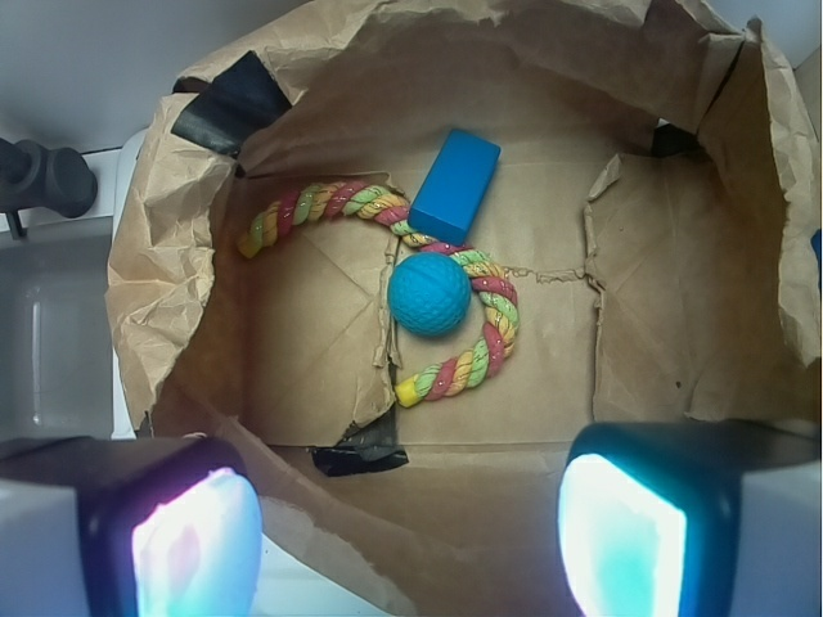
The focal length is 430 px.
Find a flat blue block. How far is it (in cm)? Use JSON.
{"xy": [453, 187], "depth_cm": 21.1}
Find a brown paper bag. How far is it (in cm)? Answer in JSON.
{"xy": [323, 373], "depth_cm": 23.0}
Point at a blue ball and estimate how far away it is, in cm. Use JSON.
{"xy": [430, 293], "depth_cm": 19.1}
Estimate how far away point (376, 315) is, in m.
0.23
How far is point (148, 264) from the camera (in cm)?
14.2
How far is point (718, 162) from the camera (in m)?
0.18
